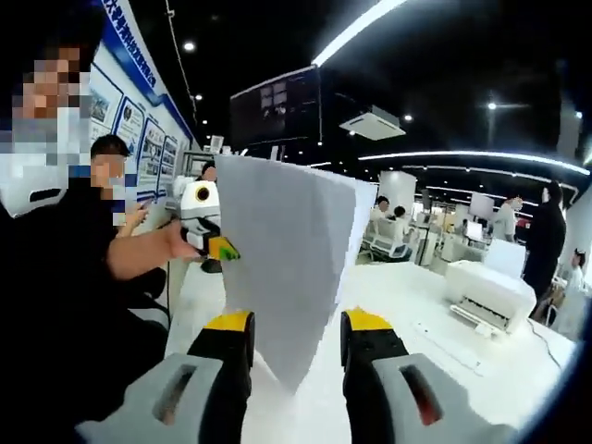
<question>The spot at <405, 222> — depth? Use metres.</question>
<answer>Roughly 2.86 m</answer>
<question>The spot at <182, 134> — depth? Use metres.</question>
<answer>Roughly 3.78 m</answer>
<question>The spot at <184, 335> — depth? Use metres.</question>
<answer>Roughly 0.28 m</answer>
<question>The spot at <161, 318> — depth? Use metres.</question>
<answer>Roughly 0.40 m</answer>
<question>The spot at <422, 120> — depth? Use metres.</question>
<answer>Roughly 2.64 m</answer>
<question>The spot at <301, 122> — depth? Use metres.</question>
<answer>Roughly 0.73 m</answer>
<question>How far does the camera sit from the spot at <302, 58>? Use metres.</question>
<answer>Roughly 1.91 m</answer>
<question>I'd like to know the distance between the spot at <301, 122> and the spot at <405, 222>. Use metres.</question>
<answer>Roughly 2.80 m</answer>
